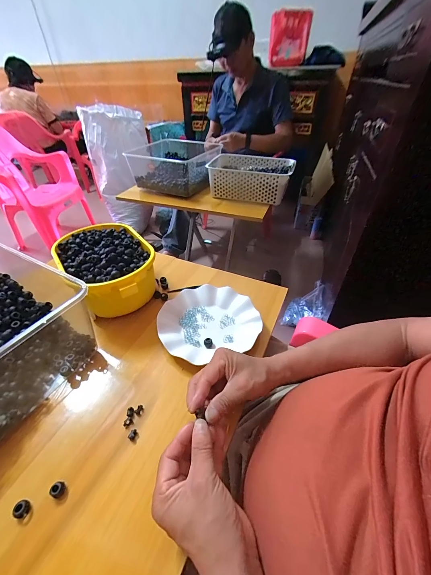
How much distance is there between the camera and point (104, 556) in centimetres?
25.6

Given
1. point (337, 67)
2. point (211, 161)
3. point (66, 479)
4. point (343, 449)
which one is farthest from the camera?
point (337, 67)

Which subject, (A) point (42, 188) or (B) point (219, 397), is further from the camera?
(A) point (42, 188)

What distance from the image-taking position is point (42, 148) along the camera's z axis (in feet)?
6.91

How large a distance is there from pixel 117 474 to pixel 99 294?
0.859 feet

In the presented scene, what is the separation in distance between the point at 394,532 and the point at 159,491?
0.647 ft

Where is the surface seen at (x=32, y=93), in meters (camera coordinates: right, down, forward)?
(-1.463, -1.556, 1.990)

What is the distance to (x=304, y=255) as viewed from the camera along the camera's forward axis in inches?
65.94

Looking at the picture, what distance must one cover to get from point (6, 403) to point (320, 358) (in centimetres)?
44.2

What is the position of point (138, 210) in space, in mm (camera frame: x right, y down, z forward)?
(-515, -518, 1664)

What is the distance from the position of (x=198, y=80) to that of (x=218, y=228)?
0.89 meters

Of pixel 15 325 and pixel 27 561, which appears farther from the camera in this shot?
pixel 15 325

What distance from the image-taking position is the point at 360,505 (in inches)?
7.75

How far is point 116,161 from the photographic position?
1.49 meters

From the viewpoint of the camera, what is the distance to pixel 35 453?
32.7cm

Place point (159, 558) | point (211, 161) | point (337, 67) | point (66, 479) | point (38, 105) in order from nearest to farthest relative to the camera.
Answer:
point (159, 558) < point (66, 479) < point (211, 161) < point (337, 67) < point (38, 105)

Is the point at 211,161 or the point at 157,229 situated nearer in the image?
the point at 211,161

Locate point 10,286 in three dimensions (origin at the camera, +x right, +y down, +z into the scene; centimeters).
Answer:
(-38.5, -0.1, 46.7)

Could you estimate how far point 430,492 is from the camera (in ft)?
0.59

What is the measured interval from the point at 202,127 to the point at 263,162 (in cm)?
95.0

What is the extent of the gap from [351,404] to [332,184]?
1570 mm

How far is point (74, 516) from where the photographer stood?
0.28m

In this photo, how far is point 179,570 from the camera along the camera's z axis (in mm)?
244
